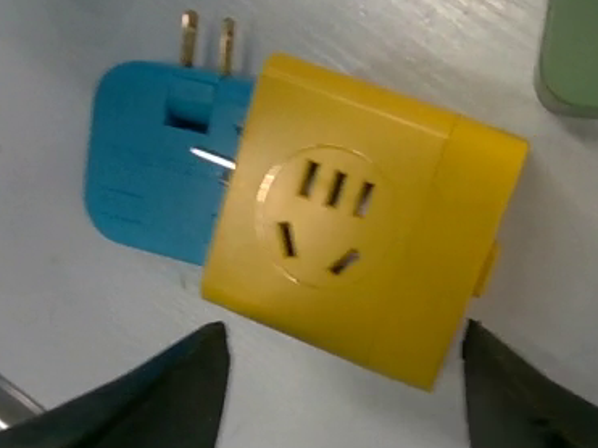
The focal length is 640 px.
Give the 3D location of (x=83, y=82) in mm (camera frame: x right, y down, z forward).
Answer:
(-71, -46, 221)

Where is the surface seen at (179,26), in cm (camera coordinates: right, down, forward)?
(-3.7, -6.1, 20.7)

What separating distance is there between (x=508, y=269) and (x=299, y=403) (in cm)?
8.2

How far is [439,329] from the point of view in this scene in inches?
5.15

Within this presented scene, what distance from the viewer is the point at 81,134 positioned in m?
0.224

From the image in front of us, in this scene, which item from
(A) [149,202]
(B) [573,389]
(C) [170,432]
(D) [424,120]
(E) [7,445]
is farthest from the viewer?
(A) [149,202]

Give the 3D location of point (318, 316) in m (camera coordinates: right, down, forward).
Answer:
(0.004, 0.020, 0.139)

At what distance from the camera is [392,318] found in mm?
134

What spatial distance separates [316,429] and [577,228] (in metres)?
0.105

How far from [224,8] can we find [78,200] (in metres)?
0.083

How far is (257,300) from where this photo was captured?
0.472 ft

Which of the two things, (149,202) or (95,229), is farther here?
(95,229)

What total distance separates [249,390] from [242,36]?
0.115m

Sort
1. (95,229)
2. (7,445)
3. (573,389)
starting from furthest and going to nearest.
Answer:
(95,229), (573,389), (7,445)

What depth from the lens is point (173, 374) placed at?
0.366 ft

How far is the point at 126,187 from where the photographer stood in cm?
20.1

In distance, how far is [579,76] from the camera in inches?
5.62

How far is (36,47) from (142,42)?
1.59 inches

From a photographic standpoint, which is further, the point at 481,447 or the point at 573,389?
the point at 573,389

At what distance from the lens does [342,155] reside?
0.134 metres

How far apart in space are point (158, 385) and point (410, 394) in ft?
0.361

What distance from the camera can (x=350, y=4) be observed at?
0.617 ft
